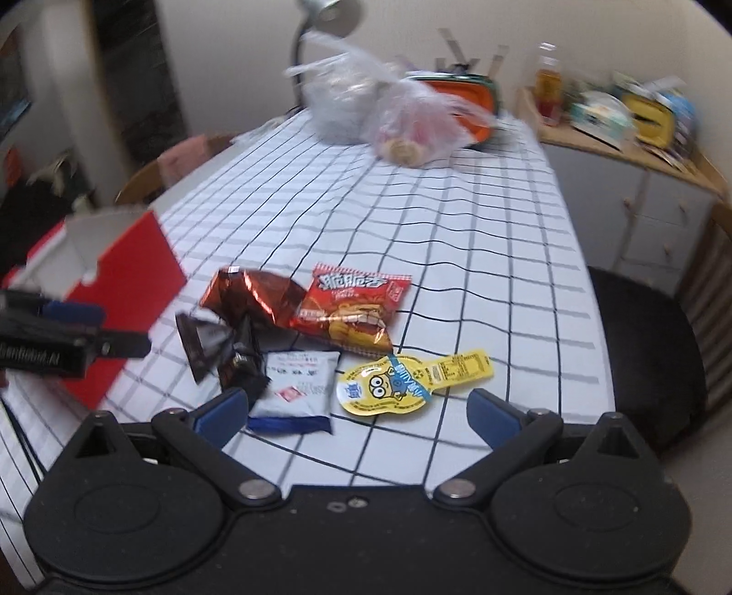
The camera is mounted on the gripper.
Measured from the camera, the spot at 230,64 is 92.8 cm away.
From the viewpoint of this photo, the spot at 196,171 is 71.3 cm away.
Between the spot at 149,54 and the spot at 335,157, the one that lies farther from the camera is the spot at 149,54.
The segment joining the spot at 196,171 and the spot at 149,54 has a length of 297.2 cm.
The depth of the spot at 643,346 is 58.2 cm.
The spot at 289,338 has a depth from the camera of 30.7 cm.
